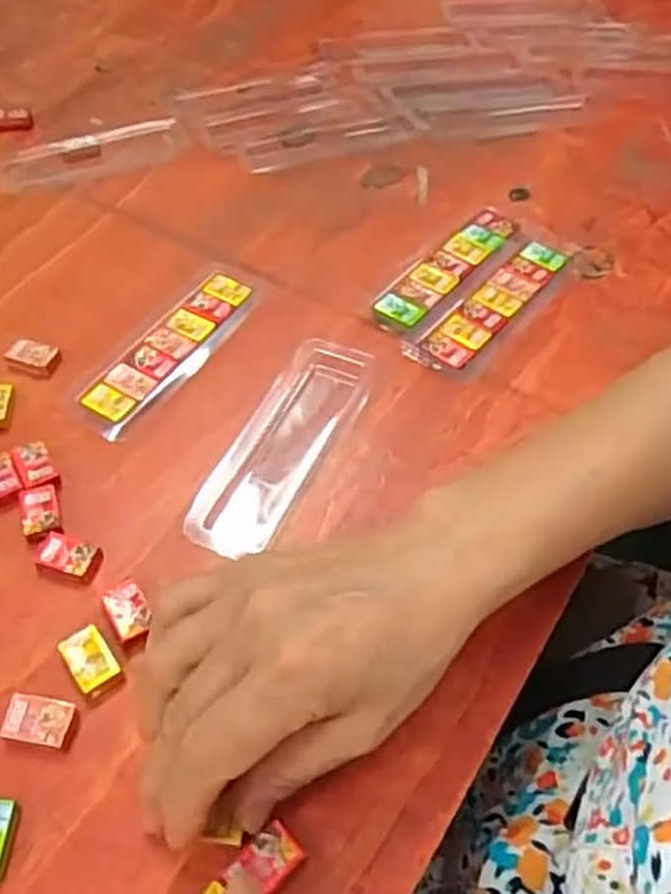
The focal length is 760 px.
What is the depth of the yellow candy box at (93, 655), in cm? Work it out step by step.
Endpoints: (70, 635), (102, 689)
Physical size ≈ 2.6 cm
Apparent size = sqrt((102 - 70)^2 + (689 - 635)^2) = 63 px
Depth = focal length * physical size / apparent size = 760 * 2.6 / 63 = 31.4 cm
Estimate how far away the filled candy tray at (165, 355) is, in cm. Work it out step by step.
Endpoints: (93, 421), (248, 281)
Physical size ≈ 11.6 cm
Apparent size = sqrt((248 - 93)^2 + (421 - 281)^2) = 209 px
Depth = focal length * physical size / apparent size = 760 * 11.6 / 209 = 42.2 cm
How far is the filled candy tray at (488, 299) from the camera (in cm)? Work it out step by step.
Endpoints: (424, 364), (562, 250)
Physical size ≈ 10.2 cm
Apparent size = sqrt((562 - 424)^2 + (364 - 250)^2) = 179 px
Depth = focal length * physical size / apparent size = 760 * 10.2 / 179 = 43.3 cm
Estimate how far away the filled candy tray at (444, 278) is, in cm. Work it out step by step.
Endpoints: (380, 326), (501, 215)
Physical size ≈ 9.8 cm
Apparent size = sqrt((501 - 380)^2 + (326 - 215)^2) = 164 px
Depth = focal length * physical size / apparent size = 760 * 9.8 / 164 = 45.4 cm
